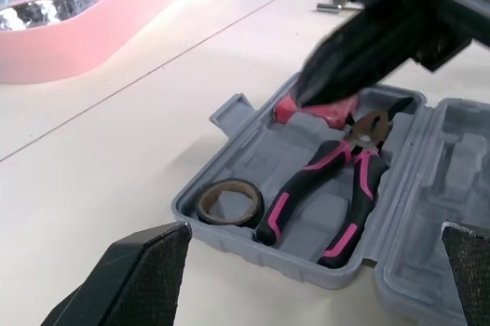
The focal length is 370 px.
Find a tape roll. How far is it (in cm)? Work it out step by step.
Position in the image: (207, 200)
Opposite edges: (198, 199), (264, 205)
Size in pixels = √((264 - 198)² + (205 - 199)²) = 66 px
Real size ≈ 4.3 cm
Depth = focal length · real size / size in pixels = 370 · 4.3 / 66 = 24.1 cm
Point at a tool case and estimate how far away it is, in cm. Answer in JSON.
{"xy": [449, 154], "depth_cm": 26.2}
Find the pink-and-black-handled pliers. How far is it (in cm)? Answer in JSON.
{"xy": [364, 140], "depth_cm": 27.3}
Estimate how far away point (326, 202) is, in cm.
23.9
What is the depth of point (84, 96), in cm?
37.5
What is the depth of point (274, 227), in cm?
21.4
